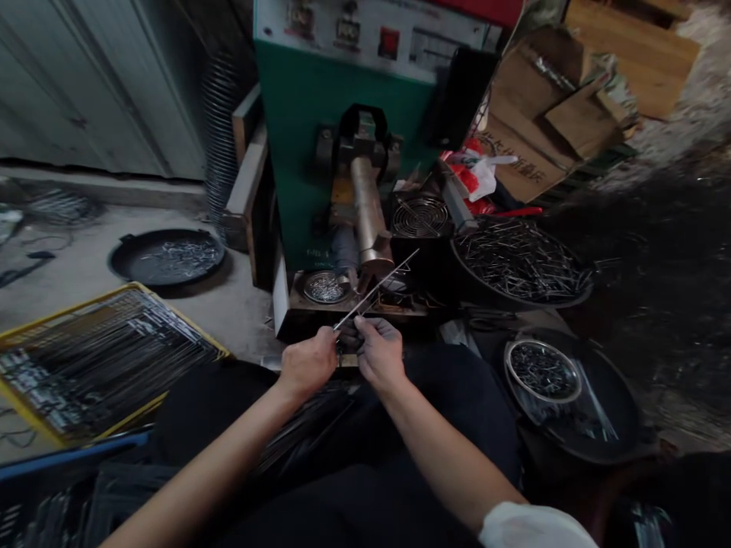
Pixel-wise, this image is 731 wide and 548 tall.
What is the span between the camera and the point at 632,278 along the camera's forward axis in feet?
3.90

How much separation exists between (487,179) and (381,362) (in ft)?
2.17

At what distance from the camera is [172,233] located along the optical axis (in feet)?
3.86

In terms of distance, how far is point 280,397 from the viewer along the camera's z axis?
305mm

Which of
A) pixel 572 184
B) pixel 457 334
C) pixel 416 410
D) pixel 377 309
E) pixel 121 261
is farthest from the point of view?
pixel 572 184

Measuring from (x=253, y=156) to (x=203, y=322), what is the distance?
93.8cm

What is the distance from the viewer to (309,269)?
97.9 cm

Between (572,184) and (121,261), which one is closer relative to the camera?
(121,261)

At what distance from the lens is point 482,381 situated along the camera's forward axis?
1.411 feet

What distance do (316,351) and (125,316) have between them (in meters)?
0.79

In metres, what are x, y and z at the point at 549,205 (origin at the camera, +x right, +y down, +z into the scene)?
(1.092, -0.534, 1.379)

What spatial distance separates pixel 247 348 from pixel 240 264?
505 millimetres

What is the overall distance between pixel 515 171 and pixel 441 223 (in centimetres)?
60.0

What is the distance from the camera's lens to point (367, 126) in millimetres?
394

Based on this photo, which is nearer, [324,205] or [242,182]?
[242,182]

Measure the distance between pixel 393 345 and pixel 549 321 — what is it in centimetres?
79.7

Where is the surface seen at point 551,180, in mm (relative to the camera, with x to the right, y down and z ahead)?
(754, -500, 936)

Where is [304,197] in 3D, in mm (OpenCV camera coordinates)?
(-151, -253, 600)

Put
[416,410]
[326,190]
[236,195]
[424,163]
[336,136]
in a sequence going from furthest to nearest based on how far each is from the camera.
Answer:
1. [326,190]
2. [424,163]
3. [336,136]
4. [236,195]
5. [416,410]

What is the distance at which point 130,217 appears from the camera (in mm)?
1171

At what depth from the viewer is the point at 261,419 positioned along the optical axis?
0.29 metres

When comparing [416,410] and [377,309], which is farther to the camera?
[377,309]

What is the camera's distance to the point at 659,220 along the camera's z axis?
1.24 meters
